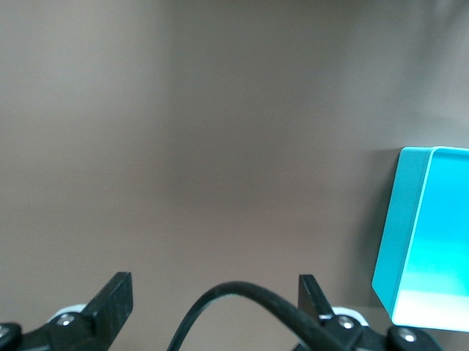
Prompt: In this picture, the box near (396,227) is left of the gripper or right?
Response: Right

Prompt: gripper pushed 15 centimeters where it points... still short of the box near (396,227)?
Response: Yes

